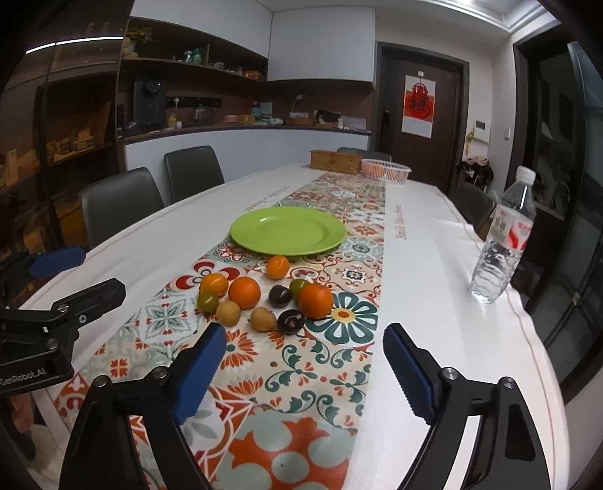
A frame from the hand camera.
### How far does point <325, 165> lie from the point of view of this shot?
~112.7 centimetres.

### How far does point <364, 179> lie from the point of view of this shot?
~100.5 centimetres.

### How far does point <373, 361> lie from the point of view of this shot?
~21.7 centimetres.

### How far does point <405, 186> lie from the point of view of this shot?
~100.3 centimetres.

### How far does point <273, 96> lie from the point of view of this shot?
~205.9 centimetres.

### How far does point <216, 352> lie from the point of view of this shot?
~9.9 centimetres.

